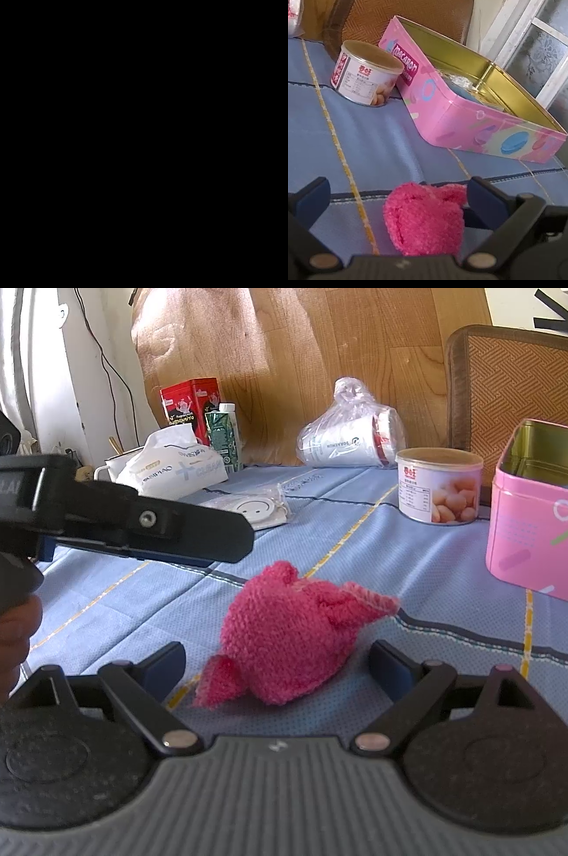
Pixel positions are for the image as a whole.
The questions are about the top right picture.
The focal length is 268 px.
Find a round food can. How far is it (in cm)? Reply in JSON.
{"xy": [365, 73], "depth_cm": 29.7}
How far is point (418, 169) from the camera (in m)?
0.258
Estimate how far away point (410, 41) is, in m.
0.392
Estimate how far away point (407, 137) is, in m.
0.299
